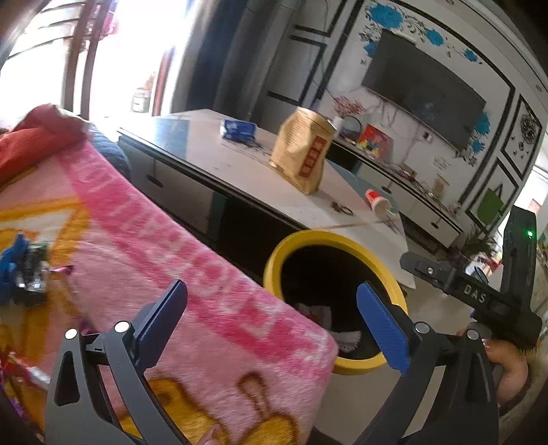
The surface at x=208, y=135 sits 0.828 meters from the camera.
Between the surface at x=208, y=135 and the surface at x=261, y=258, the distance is 0.576 meters.
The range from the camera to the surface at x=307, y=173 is 0.657 meters.
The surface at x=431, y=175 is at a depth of 1.696 meters.
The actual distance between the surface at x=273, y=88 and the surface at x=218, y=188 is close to 1.964 meters.
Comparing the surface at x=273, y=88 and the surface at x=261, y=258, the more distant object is the surface at x=273, y=88.
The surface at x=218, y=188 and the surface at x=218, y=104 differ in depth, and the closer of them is the surface at x=218, y=188.
